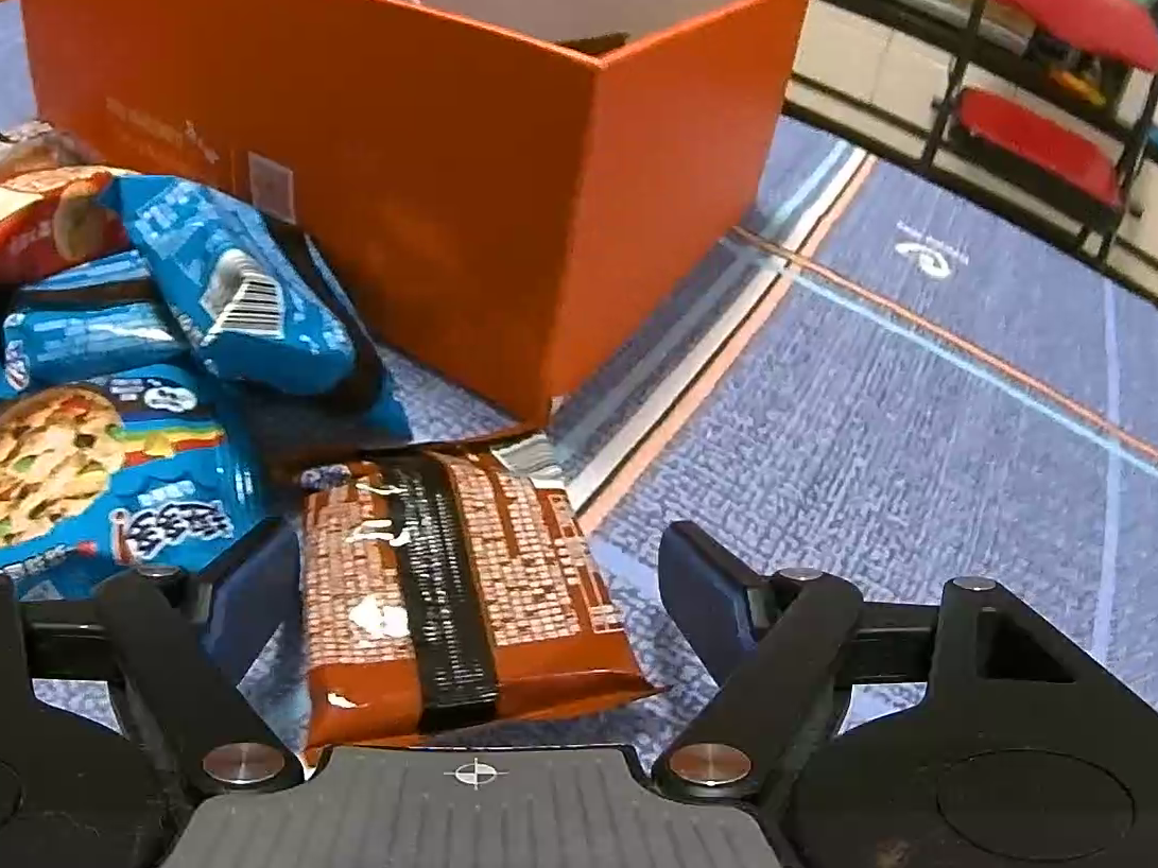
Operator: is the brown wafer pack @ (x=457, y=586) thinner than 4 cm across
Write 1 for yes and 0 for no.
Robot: 0
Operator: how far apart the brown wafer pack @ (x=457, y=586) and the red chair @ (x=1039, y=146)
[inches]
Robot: approx. 43.6 in
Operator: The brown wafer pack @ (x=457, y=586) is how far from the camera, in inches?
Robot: approx. 6.0 in
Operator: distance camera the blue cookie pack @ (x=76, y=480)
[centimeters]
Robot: approx. 15.9 cm
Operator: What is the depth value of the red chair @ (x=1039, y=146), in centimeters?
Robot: approx. 87.8 cm
